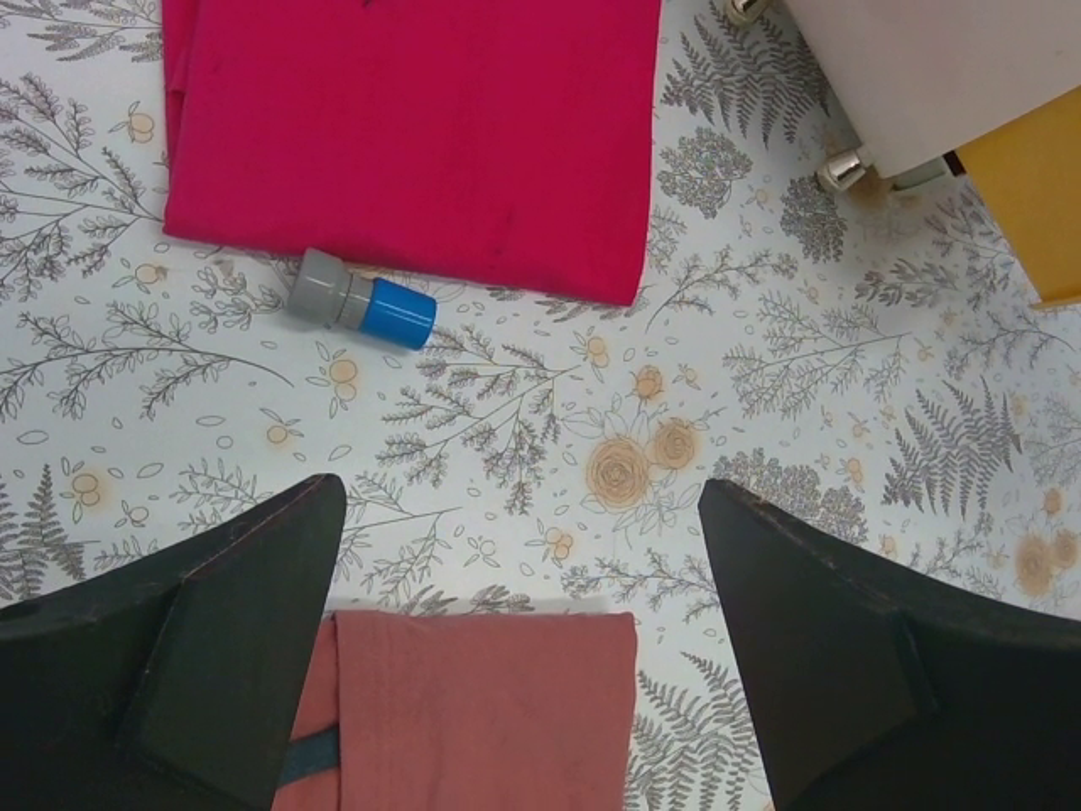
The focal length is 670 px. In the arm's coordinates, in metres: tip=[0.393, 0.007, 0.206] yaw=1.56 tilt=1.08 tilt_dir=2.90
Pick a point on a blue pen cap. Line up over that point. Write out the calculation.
Blue pen cap: at (399, 316)
Spot straight below the gripper: (375, 503)
Gap right in the image ≈ 0.002 m
Gap up in the image ≈ 0.085 m
Image right, in the arm's axes = (cos(yaw), sin(yaw)) = (cos(1.56), sin(1.56)) = (0.011, 1.000)
Image up, in the arm's axes = (-sin(yaw), cos(yaw)) = (-1.000, 0.011)
Move = gap right × image right + gap up × image up = 0.002 × (0.011, 1.000) + 0.085 × (-1.000, 0.011) = (-0.085, 0.003) m
New position = tip + move = (0.393, 0.007) + (-0.085, 0.003) = (0.308, 0.010) m
Distance to move = √((-0.085)² + 0.003²) = 0.085 m
Already lined up (within 0.02 m)? 0.085 ≥ 0.02, so no
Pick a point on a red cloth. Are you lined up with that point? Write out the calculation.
Red cloth: at (463, 139)
Spot straight below the gripper: (375, 503)
Gap right in the image ≈ 0.031 m
Gap up in the image ≈ 0.181 m
Image right, in the arm's axes = (cos(yaw), sin(yaw)) = (cos(1.56), sin(1.56)) = (0.011, 1.000)
Image up, in the arm's axes = (-sin(yaw), cos(yaw)) = (-1.000, 0.011)
Move = gap right × image right + gap up × image up = 0.031 × (0.011, 1.000) + 0.181 × (-1.000, 0.011) = (-0.181, 0.033) m
New position = tip + move = (0.393, 0.007) + (-0.181, 0.033) = (0.212, 0.040) m
Distance to move = √((-0.181)² + 0.033²) = 0.184 m
Lined up (within 0.02 m)? 0.184 ≥ 0.02, so no
